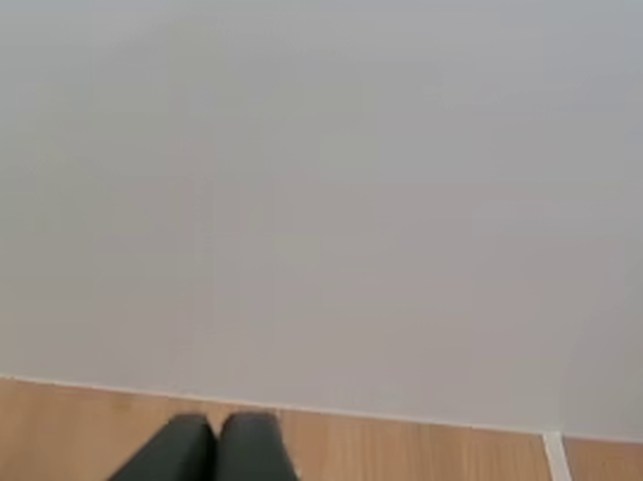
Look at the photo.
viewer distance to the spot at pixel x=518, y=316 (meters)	0.56
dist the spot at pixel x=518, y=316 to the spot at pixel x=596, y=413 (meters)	0.09
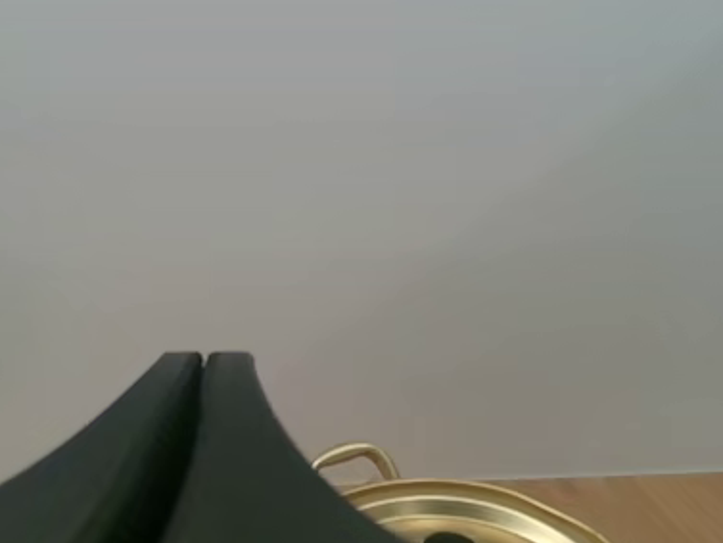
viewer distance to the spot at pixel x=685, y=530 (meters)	0.49
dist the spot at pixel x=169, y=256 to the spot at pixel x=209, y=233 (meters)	0.03
